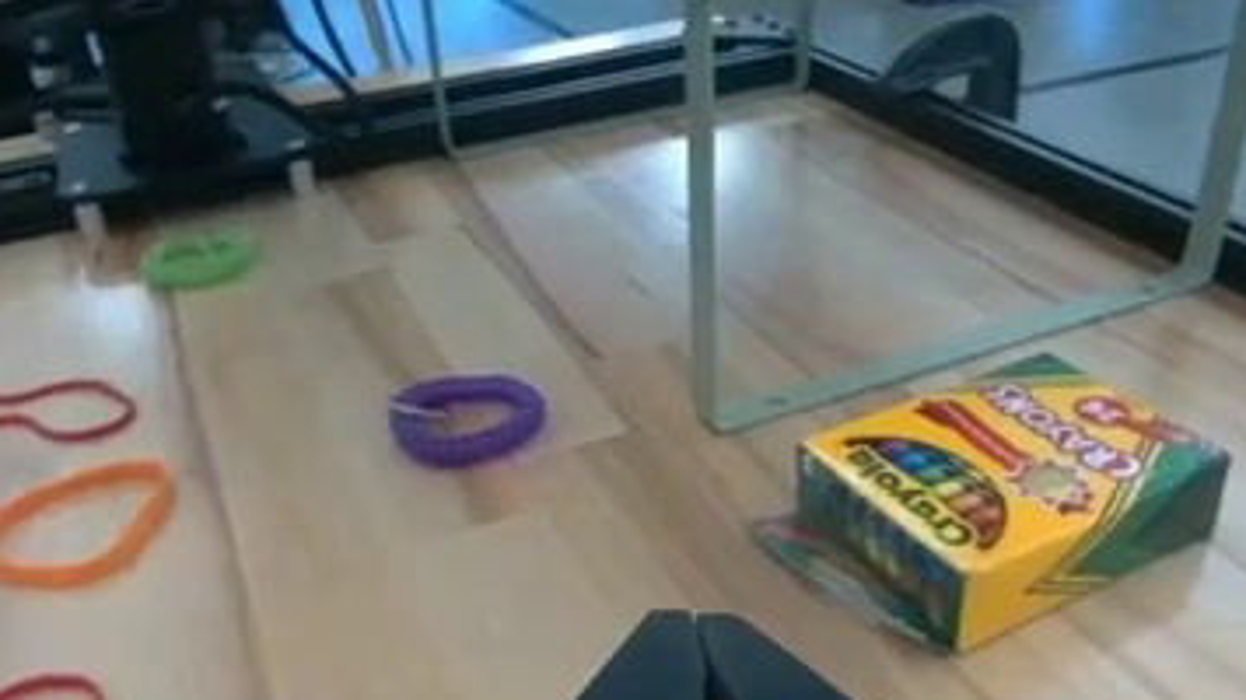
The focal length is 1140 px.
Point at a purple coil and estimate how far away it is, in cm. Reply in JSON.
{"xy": [421, 404], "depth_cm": 40.6}
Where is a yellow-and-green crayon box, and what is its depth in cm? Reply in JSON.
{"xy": [1006, 491], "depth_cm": 30.7}
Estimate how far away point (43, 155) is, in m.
0.612
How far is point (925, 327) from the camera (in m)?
0.438
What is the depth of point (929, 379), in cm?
40.6
